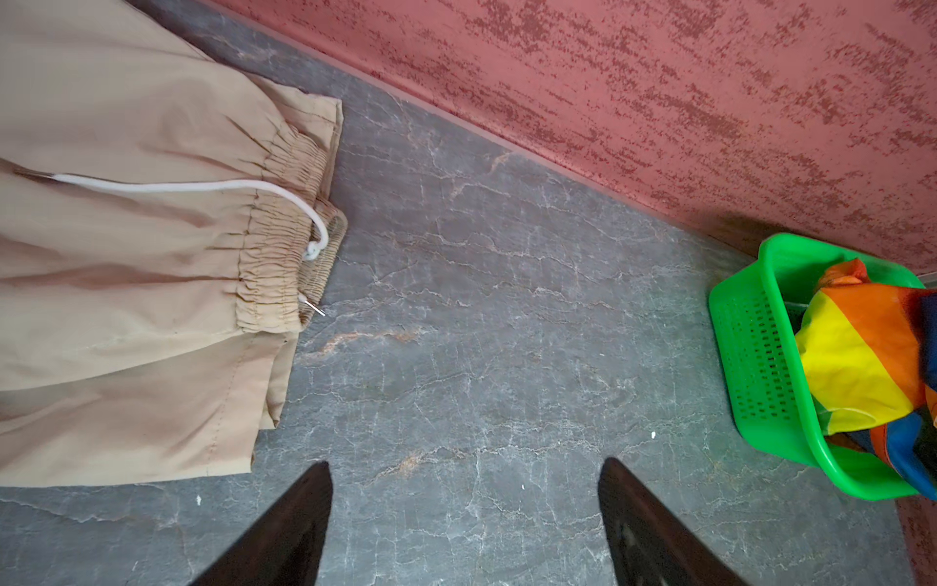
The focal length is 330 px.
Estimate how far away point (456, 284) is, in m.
0.337
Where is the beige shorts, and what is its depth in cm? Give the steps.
Pixel: (127, 254)
Edge pixels: (173, 34), (173, 479)
Apparent size = 479 - 34 = 445 px
True size ≈ 31.1 cm
Depth = focal length × true size / apparent size = 330 × 31.1 / 445 = 23.1 cm
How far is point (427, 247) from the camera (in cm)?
33.8
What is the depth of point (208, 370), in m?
0.229
